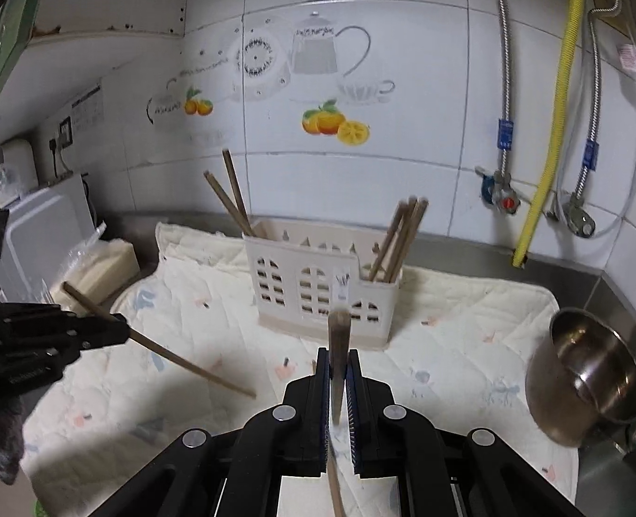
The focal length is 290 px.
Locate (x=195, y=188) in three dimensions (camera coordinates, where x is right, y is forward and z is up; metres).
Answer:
(-0.233, 0.508, 0.136)

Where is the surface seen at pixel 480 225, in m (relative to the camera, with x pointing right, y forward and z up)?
(0.245, 0.388, 0.054)

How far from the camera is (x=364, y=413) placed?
7.3 cm

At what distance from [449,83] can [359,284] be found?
11.72 inches

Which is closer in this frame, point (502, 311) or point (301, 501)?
point (301, 501)

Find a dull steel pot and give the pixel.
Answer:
(587, 374)

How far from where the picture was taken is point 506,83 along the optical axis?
0.823 feet

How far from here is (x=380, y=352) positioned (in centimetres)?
35.9

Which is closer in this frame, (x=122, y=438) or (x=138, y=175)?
(x=122, y=438)

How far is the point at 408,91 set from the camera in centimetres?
33.2

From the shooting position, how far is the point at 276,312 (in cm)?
38.9

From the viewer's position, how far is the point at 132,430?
244mm

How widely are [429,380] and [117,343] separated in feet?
1.09

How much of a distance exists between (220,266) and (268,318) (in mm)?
167

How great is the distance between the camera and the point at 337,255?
307 millimetres

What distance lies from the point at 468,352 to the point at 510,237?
0.19m

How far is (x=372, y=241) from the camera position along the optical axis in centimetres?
35.6

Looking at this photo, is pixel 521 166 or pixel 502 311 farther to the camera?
pixel 502 311
